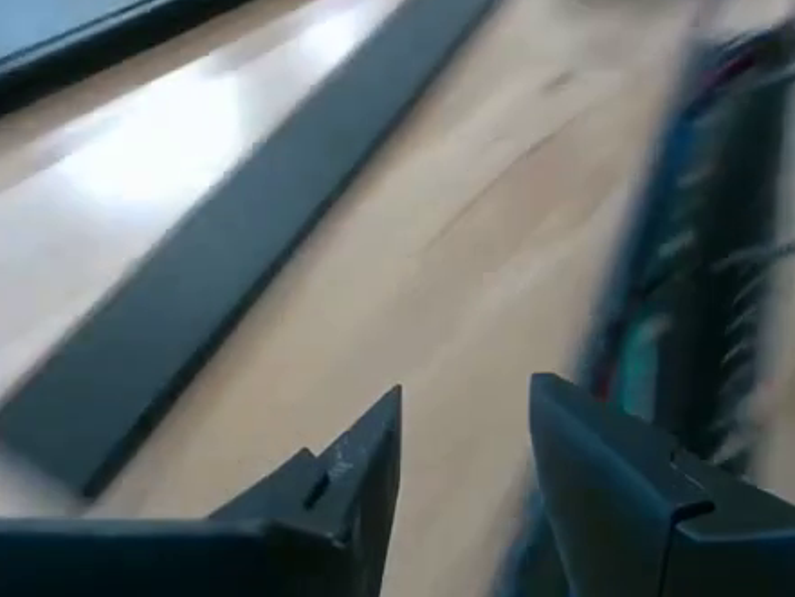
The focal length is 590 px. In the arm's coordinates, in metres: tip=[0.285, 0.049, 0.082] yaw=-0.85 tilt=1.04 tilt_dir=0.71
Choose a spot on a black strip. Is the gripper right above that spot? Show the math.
Black strip: pixel (80, 413)
Going straight down, the gripper lands at: (440, 548)
Error right in the image ≈ -0.125 m
Error up in the image ≈ 0.043 m
Image right, in the arm's axes = (cos(yaw), sin(yaw)) = (cos(-0.85), sin(-0.85)) = (0.660, -0.751)
Image up, in the arm's axes = (-sin(yaw), cos(yaw)) = (0.751, 0.660)
Move = error right × image right + error up × image up = -0.125 × (0.660, -0.751) + 0.043 × (0.751, 0.660) = (-0.050, 0.122) m
New position = tip + move = (0.285, 0.049) + (-0.050, 0.122) = (0.235, 0.171) m
Length of the move = √((-0.050)² + 0.122²) = 0.132 m
Lined up (within 0.02 m)? 0.132 ≥ 0.02, so no
